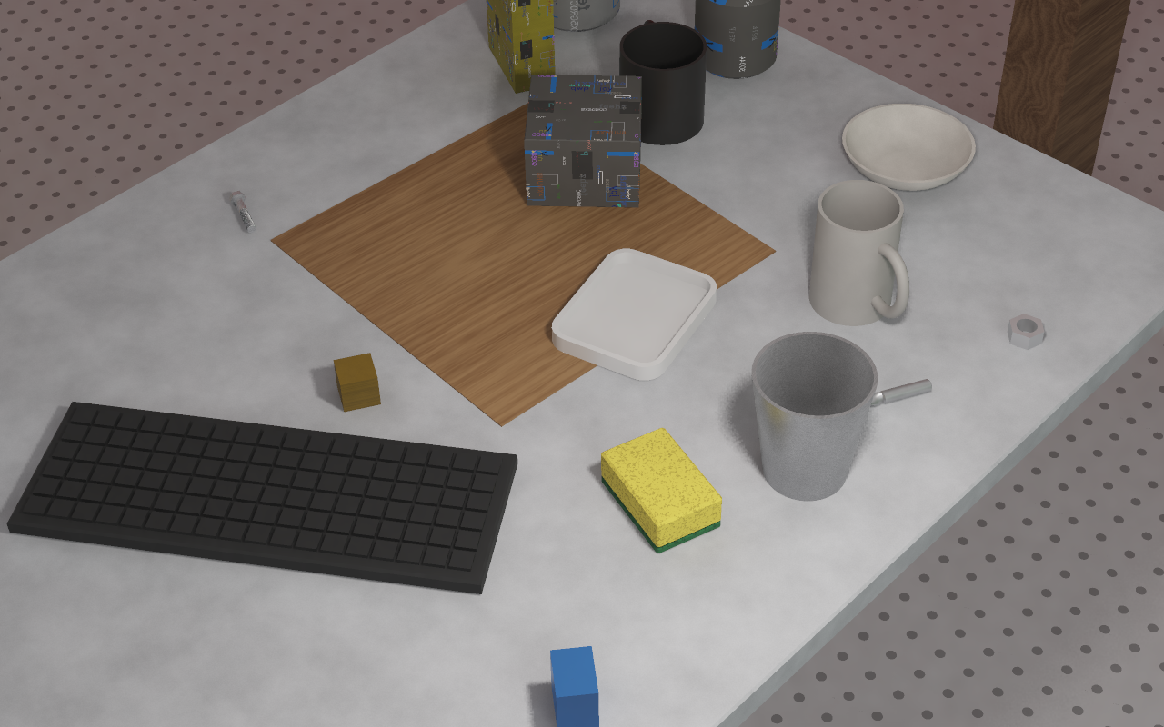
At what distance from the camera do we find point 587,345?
147.8 centimetres

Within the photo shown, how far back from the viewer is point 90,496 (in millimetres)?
1365

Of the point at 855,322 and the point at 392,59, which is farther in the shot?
the point at 392,59

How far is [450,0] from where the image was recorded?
3.30 metres

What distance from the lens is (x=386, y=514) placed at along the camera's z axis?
134.8 cm

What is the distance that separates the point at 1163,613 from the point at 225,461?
1.34 metres

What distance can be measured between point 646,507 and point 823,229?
29.2 cm

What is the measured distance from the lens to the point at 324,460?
139.0cm

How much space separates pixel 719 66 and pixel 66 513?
76.6 cm

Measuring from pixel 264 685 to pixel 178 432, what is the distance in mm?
246

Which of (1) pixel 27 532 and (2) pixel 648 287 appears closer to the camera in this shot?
(1) pixel 27 532

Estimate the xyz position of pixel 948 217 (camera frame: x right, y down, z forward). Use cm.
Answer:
(32.3, -12.9, 161.6)

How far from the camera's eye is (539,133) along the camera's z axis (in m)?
1.59

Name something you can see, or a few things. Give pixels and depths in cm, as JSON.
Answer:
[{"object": "block", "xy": [575, 687], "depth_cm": 120.6}, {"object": "sponge", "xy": [661, 490], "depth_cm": 134.1}]

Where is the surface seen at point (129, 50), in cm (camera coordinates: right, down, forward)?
(-78.9, -54.6, 319.8)

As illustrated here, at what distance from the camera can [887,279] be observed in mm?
1493

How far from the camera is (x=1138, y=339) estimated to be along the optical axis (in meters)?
1.52

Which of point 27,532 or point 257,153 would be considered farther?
point 257,153
